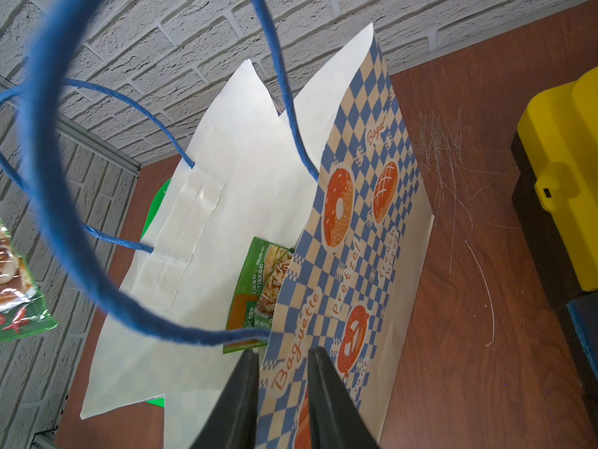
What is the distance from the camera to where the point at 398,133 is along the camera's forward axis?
21.0 centimetres

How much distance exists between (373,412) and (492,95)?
0.430 meters

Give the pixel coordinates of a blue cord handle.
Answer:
(55, 202)

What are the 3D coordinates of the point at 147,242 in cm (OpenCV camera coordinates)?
(-12.4, 1.4, 19.9)

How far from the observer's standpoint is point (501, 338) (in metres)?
0.289

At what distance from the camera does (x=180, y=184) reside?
0.687ft

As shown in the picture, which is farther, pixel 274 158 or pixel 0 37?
pixel 0 37

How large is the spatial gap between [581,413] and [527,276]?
11.8 cm

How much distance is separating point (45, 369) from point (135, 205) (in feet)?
1.473

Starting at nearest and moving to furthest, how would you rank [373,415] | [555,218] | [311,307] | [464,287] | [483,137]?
[311,307] < [555,218] < [373,415] < [464,287] < [483,137]

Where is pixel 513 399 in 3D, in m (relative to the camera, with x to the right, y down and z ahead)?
(0.218, 0.165, 0.270)

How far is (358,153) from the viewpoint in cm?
16.3

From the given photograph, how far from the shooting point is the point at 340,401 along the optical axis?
0.071 m

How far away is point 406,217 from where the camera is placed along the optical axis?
266mm

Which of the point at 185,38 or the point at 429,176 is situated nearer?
the point at 429,176

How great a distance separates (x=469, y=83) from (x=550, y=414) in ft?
1.322

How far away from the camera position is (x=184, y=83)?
0.559 meters

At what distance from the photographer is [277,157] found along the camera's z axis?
25.5 centimetres
